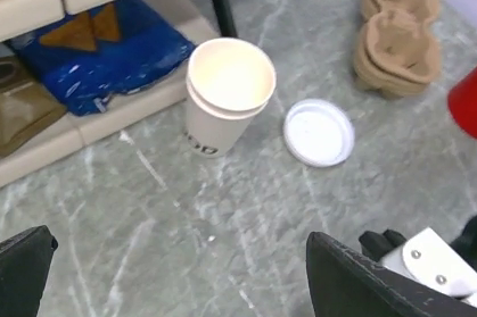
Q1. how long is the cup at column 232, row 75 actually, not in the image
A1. 12.5 centimeters

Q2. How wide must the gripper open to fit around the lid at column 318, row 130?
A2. 9.1 centimeters

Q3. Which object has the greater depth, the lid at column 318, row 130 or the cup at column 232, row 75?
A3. the lid

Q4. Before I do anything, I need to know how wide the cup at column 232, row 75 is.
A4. 7.9 centimeters

